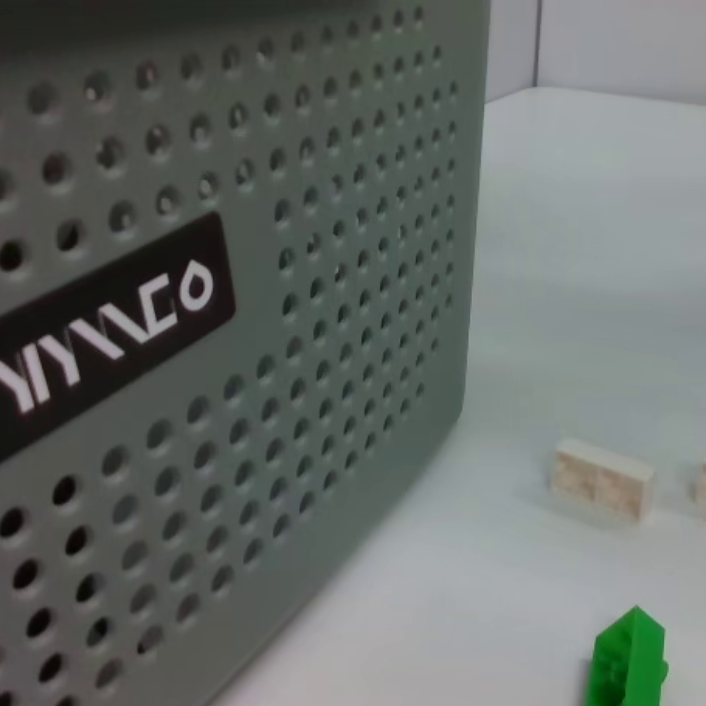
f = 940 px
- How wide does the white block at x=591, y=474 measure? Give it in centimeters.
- 1.7 centimeters.
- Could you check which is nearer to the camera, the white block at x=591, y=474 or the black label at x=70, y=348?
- The black label.
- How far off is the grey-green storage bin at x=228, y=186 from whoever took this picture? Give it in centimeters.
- 17.3 centimeters.
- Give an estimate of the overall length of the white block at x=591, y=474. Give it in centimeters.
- 3.1 centimeters.
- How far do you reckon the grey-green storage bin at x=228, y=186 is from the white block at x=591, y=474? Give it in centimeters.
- 15.7 centimeters.
